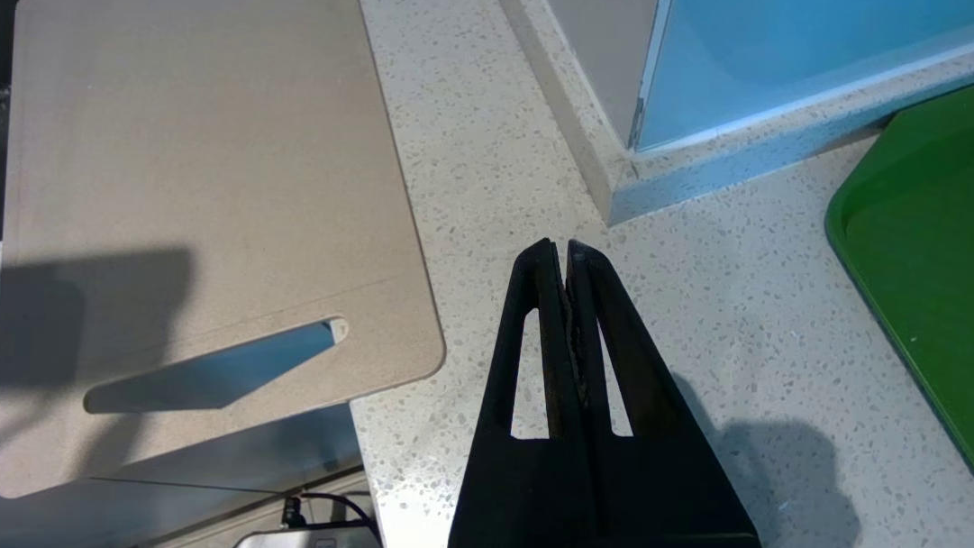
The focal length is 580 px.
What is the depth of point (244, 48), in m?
0.414
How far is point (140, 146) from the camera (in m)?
0.389
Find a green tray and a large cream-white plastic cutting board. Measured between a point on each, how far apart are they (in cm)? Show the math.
Green tray: pixel (956, 205), depth ≈ 32.3 cm
Large cream-white plastic cutting board: pixel (211, 230), depth ≈ 35.6 cm
Gap in the image plane ≈ 43.6 cm
Depth gap = 35.6 − 32.3 = 3.3 cm
Total distance = √(gap in the image plane² + depth gap²) = √(43.6² + 3.3²) = 43.7 cm
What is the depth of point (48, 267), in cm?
35.2
